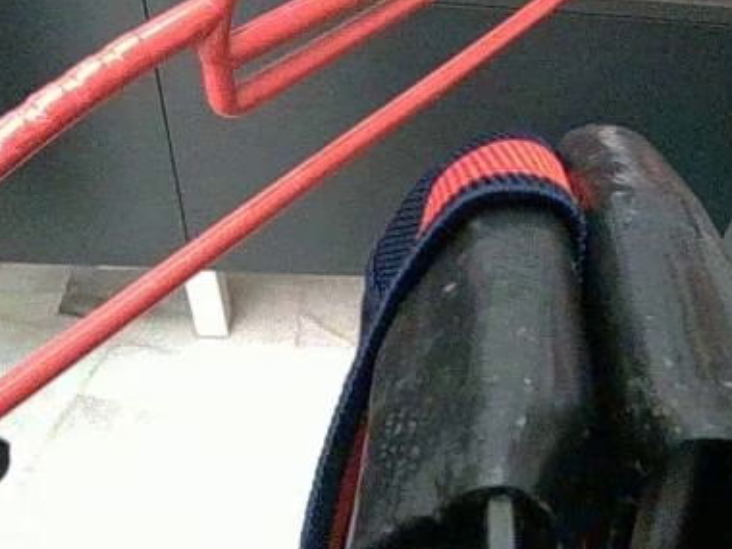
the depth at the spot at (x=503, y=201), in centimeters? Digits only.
6.7
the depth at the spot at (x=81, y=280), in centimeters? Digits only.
106.3
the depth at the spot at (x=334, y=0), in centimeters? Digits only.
21.8
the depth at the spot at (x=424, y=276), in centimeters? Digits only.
6.6
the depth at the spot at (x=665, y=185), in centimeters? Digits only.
7.5
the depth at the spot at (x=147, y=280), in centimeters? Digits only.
21.9
